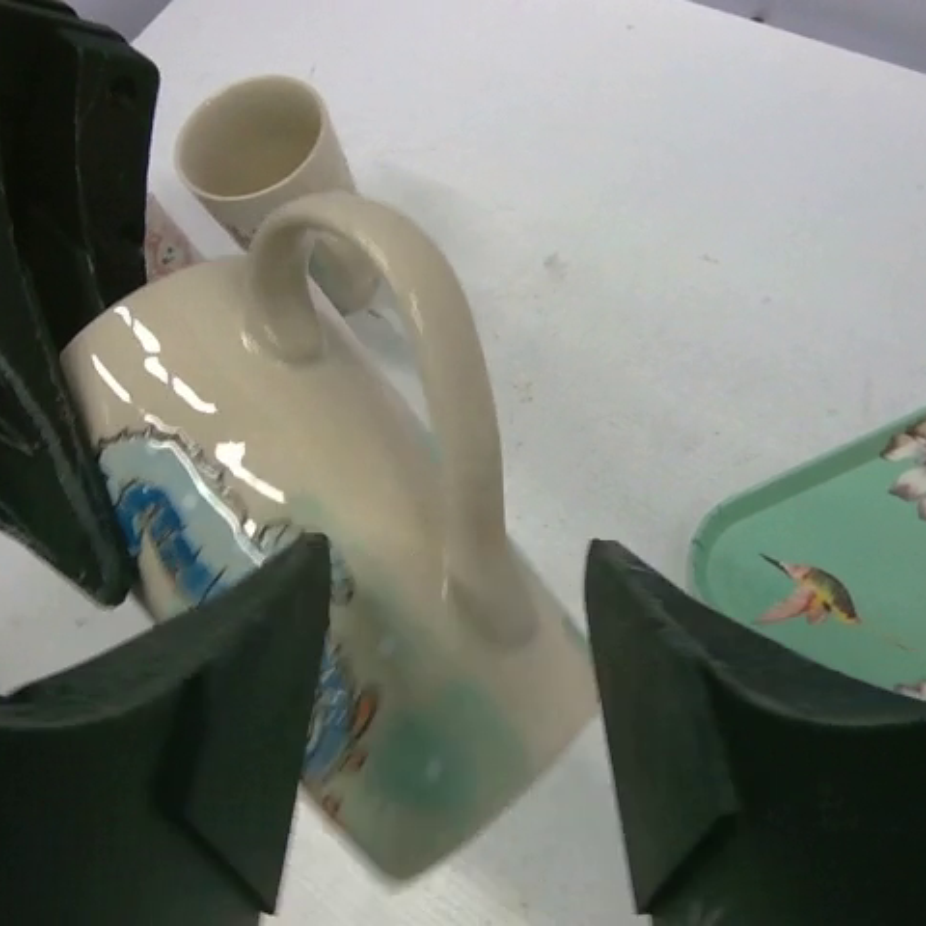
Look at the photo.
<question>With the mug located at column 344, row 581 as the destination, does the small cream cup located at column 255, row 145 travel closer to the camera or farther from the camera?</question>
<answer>Closer.</answer>
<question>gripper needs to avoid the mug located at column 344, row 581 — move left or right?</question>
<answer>Right.</answer>
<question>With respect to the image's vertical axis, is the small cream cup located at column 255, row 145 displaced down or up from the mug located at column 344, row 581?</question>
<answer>Up.</answer>
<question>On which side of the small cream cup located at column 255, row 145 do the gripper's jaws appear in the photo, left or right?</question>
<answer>Right.</answer>
